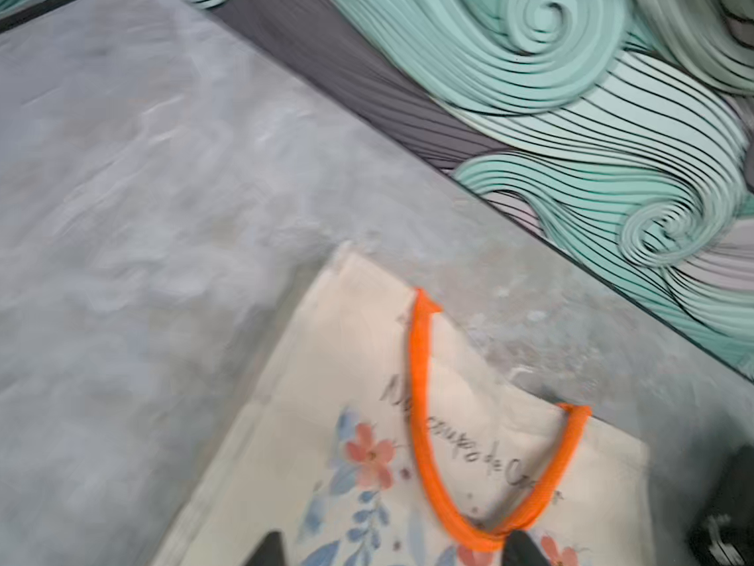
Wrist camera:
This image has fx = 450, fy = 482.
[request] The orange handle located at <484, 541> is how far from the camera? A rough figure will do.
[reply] 296 millimeters.
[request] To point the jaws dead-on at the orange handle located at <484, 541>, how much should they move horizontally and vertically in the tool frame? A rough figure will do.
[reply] Right 59 millimeters, then down 185 millimeters.
